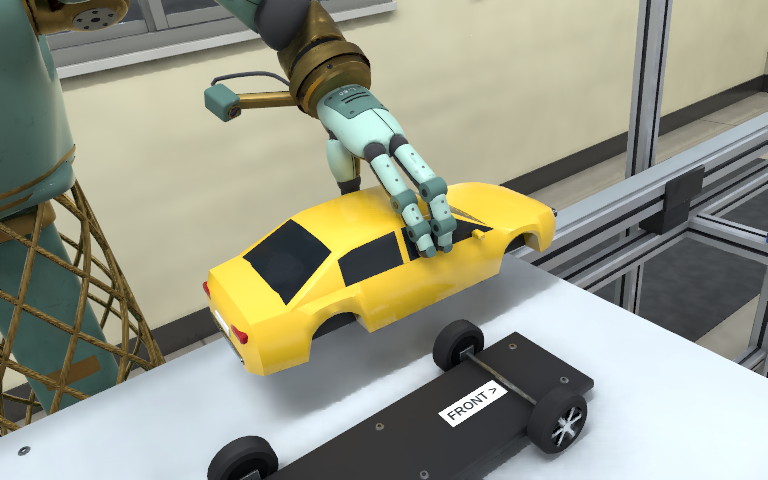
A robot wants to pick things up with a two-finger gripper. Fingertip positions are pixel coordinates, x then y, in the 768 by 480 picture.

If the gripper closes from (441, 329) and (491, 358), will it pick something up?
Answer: Yes

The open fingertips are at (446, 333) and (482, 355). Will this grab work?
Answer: Yes

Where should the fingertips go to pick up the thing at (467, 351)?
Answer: [[445, 375], [486, 327]]

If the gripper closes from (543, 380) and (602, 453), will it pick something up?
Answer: Yes

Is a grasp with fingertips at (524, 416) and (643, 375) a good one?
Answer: No

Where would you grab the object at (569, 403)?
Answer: [[533, 401], [582, 438]]

